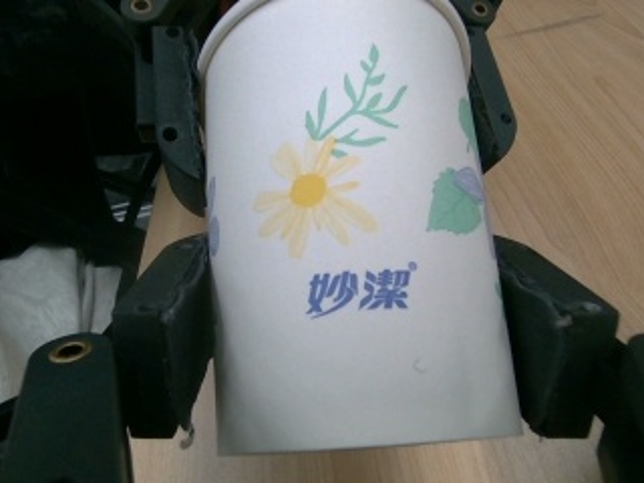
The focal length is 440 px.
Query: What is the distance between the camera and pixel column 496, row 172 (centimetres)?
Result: 28.7 cm
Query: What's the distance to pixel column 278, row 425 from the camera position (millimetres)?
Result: 74 mm
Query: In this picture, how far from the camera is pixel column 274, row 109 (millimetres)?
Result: 82 mm
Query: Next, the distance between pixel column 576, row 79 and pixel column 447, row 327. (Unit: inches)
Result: 13.3 in
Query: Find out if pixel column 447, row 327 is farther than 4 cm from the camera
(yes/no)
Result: Yes
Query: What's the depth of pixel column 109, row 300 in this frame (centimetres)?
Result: 29.7 cm
